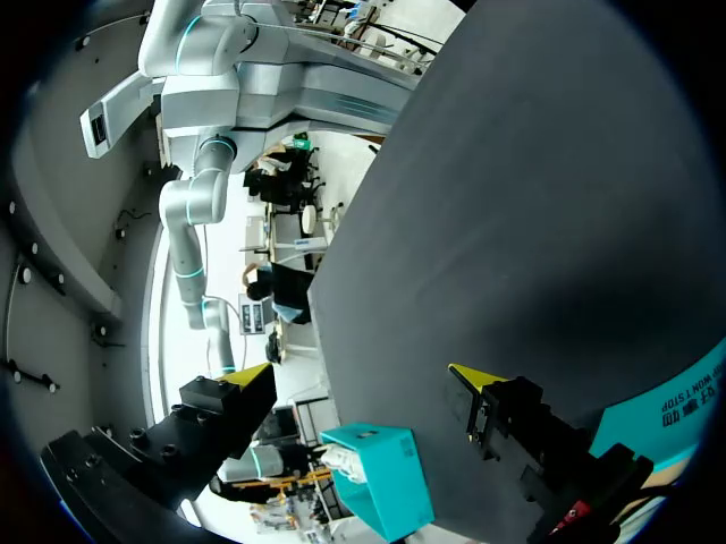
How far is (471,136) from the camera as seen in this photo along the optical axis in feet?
1.014

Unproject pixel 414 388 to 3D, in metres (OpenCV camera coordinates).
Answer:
(0.115, 0.238, 0.470)

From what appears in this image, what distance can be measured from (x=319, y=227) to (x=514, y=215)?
3406 mm

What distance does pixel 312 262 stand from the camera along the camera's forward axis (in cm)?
356.9

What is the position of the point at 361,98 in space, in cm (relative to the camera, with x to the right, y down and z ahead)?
(0.1, -60.1, 63.8)

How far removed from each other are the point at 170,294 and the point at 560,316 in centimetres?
391.6

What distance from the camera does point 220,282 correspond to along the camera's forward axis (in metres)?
3.073

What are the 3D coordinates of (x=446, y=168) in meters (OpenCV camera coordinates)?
(0.149, -0.191, 0.370)

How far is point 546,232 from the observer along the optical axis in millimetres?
226

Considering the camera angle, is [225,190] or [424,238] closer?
[424,238]

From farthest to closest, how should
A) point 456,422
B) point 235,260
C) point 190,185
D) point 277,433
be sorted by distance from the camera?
point 235,260 > point 277,433 > point 190,185 > point 456,422

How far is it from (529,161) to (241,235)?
402.0cm

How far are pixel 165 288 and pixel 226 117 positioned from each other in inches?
135.77

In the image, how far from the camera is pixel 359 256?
0.690 metres

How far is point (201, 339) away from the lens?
8.639 feet

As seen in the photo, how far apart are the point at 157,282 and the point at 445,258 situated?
11.733 feet

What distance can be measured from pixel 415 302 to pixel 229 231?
12.725 feet

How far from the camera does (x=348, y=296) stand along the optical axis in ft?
2.517

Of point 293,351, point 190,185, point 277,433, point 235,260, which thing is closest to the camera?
point 190,185

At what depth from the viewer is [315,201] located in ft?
11.807

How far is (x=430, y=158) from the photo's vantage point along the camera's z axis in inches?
15.83

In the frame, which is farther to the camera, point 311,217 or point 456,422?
point 311,217
